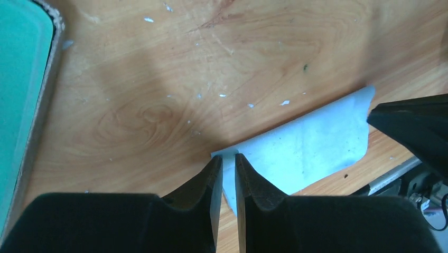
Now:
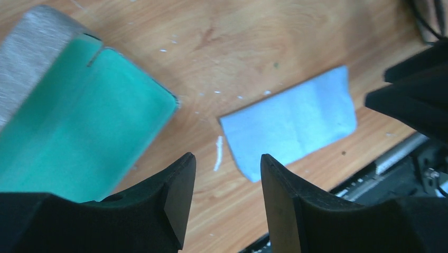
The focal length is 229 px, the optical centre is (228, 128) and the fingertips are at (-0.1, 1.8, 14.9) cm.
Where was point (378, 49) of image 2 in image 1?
[416, 63]
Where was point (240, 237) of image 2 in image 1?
out of view
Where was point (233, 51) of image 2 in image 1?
[255, 39]
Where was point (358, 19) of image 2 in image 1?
[412, 23]
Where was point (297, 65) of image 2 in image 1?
[330, 70]
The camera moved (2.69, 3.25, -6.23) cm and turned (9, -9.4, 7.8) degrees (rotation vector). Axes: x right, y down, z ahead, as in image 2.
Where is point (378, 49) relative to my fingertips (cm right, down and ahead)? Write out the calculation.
In image 1: (416, 63)
Lens distortion: small
Without the rotation = (416, 63) rotated by (-9, 9.4, -7.8) degrees = (468, 63)
Parallax in x = 468 - 378 = 90 px
Pixels from centre = 468 - 228 = 240 px
Depth = (focal length * move right - pixels from centre * move ahead) / parallax = (229 * 2.69 - 240 * (-6.23)) / 90 = (616.01 - (-1495.2)) / 90 = 2111.21 / 90 = 23.5 cm
Right of the camera ~ 15.6 cm
Down from the camera ~ -8.3 cm
From the fingertips = (right, down, depth) - fingertips = (15.6, -8.3, 23.5) - (-0.1, 1.8, 14.9) = (15.7, -10.1, 8.6) cm
Between the fingers? no
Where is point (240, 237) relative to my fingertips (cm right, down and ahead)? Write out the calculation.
In image 1: out of view, so can't triangulate
Depth by eye ~ 23.9 cm
Right of the camera = (x - centre x) * depth / focal length = (240 - 228) * 23.9 / 229 = 1.3 cm
Down from the camera = (y - centre y) * depth / focal length = (237 - 128) * 23.9 / 229 = 11.4 cm
From the fingertips = (right, down, depth) - fingertips = (1.3, 11.4, 23.9) - (-0.1, 1.8, 14.9) = (1.4, 9.6, 9.0) cm
Between the fingers? no
